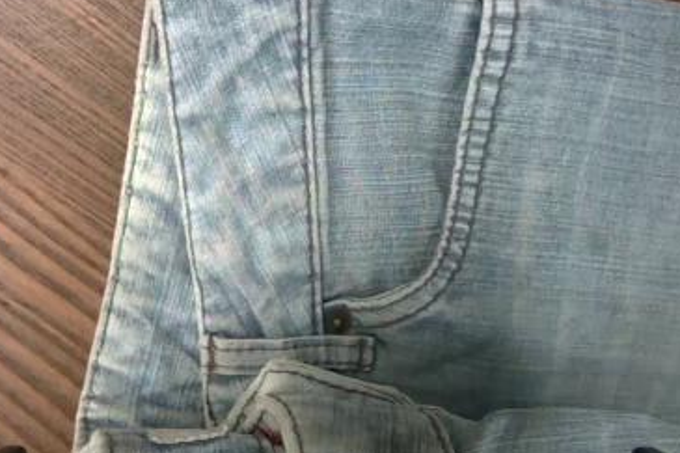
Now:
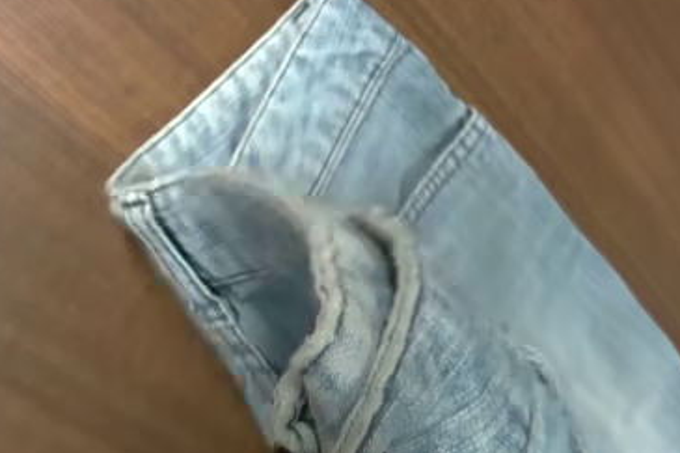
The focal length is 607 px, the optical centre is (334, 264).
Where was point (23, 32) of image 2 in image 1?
out of view
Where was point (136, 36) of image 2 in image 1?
out of view
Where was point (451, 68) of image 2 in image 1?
out of view
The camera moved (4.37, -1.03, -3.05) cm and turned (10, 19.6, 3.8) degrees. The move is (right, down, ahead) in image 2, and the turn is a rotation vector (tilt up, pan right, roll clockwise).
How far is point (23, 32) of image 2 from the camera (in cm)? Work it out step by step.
Match in image 1: out of view, so can't triangulate
Estimated depth ≈ 21.0 cm
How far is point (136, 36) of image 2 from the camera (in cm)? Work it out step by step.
Match in image 1: out of view, so can't triangulate
Estimated depth ≈ 22.9 cm
